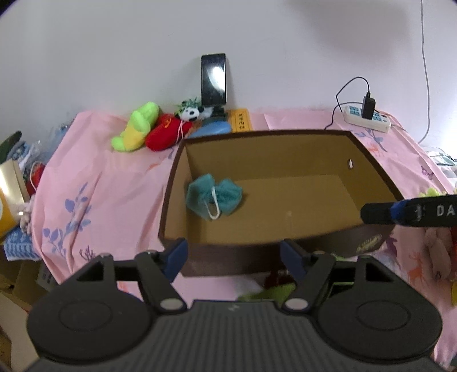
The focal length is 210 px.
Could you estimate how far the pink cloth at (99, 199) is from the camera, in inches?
around 16.9 in

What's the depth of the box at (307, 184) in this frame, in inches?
around 16.3 in

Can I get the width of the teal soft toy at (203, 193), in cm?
around 6.3 cm

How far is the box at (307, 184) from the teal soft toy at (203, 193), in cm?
around 20.6 cm

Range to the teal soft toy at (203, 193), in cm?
around 36.3 cm

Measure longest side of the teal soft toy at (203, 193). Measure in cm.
around 8.9 cm

